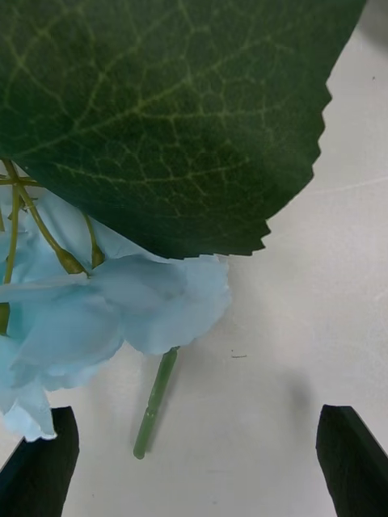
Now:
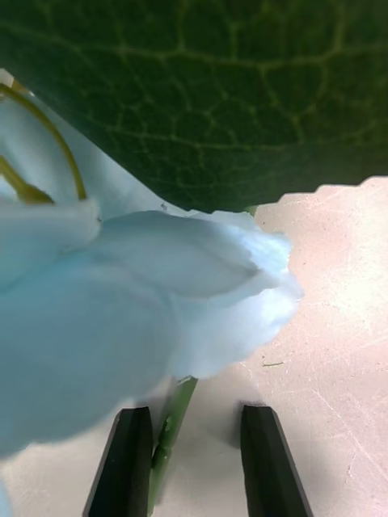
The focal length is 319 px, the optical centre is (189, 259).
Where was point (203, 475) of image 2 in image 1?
[191, 434]
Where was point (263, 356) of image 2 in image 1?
[231, 351]
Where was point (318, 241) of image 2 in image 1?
[270, 271]
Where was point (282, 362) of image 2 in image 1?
[246, 355]
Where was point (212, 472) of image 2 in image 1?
[197, 432]
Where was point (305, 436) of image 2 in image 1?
[264, 411]
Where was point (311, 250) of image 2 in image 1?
[265, 277]
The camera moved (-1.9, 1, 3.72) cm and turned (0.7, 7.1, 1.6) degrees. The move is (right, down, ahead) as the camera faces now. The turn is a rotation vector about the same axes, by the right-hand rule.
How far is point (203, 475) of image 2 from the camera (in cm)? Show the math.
Match in image 1: (191, 434)
Lens distortion: small
Corrected for the turn = (191, 434) rotated by (-0.7, -7.1, -1.6) degrees = (156, 441)
Disparity in x = 156 - 203 = -47 px
Pixels from centre = 156 - 189 = -33 px
Depth = (focal length · move right - pixels from centre · move ahead) / disparity = (319 · (-1.9) - (-33) · 3.72) / (-47) = (-606.1 - (-122.76)) / (-47) = -483.34 / (-47) = 10.3 cm
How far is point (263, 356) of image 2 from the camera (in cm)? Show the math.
Match in image 1: (231, 351)
Lens distortion: small
Corrected for the turn = (231, 351) rotated by (-0.7, -7.1, -1.6) degrees = (194, 354)
Disparity in x = 194 - 263 = -69 px
Pixels from centre = 194 - 189 = 5 px
Depth = (focal length · move right - pixels from centre · move ahead) / disparity = (319 · (-1.9) - 5 · 3.72) / (-69) = (-606.1 - 18.6) / (-69) = -624.7 / (-69) = 9.1 cm
